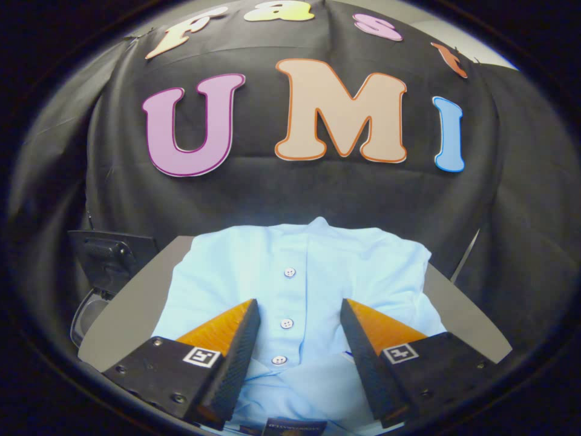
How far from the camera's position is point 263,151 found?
16.25 inches

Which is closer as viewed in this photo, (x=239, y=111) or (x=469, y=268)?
(x=239, y=111)

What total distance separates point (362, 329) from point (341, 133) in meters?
0.417

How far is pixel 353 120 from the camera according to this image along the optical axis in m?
0.371

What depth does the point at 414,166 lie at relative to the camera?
42.2cm

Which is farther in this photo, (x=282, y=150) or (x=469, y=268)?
(x=469, y=268)

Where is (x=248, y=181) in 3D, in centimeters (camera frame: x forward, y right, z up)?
(44.5, -9.8, 9.7)

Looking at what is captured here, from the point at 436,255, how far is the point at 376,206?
34.7 cm

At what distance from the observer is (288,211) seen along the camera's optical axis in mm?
475

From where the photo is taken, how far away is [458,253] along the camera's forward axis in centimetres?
57.2

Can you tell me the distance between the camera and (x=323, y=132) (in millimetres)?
387

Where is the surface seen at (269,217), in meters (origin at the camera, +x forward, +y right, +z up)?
(0.482, -0.053, 0.003)

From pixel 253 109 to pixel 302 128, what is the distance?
12.1 centimetres

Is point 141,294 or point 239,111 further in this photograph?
point 239,111

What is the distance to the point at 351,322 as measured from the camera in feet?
0.354

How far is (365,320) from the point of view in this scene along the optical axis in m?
0.098

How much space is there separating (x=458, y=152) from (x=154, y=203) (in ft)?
2.955

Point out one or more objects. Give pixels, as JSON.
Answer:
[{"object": "grey counter", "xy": [132, 303]}, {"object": "folded pale-blue buttoned cotton shirt", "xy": [304, 272]}]
